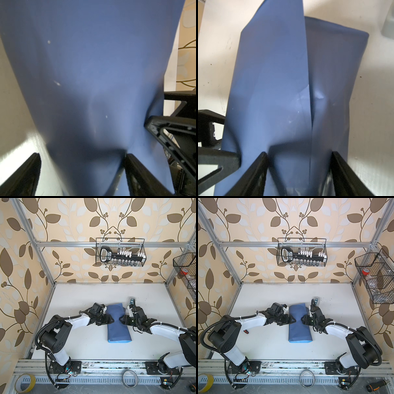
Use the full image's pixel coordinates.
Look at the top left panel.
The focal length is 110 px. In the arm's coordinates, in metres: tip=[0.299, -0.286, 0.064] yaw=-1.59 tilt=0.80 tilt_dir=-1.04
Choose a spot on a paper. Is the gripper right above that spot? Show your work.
Paper: at (87, 68)
Going straight down, the gripper lands at: (56, 139)
Offset right in the picture ≈ -0.023 m, ignoring height (the point only appears right of the landing spot because of the viewpoint)
Offset up in the picture ≈ 0.067 m
Picture right, in the arm's axes = (cos(yaw), sin(yaw)) = (cos(-1.59), sin(-1.59)) = (-0.019, -1.000)
Picture up, in the arm's axes = (-sin(yaw), cos(yaw)) = (1.000, -0.019)
Move = offset right · picture right + offset up · picture up = -0.023 · (-0.019, -1.000) + 0.067 · (1.000, -0.019) = (0.067, 0.022) m
New position = tip + move = (0.299, -0.286) + (0.067, 0.022) = (0.366, -0.264) m
Distance to move = √(0.067² + 0.022²) = 0.071 m
Lined up (within 0.02 m)? 0.071 ≥ 0.02, so no
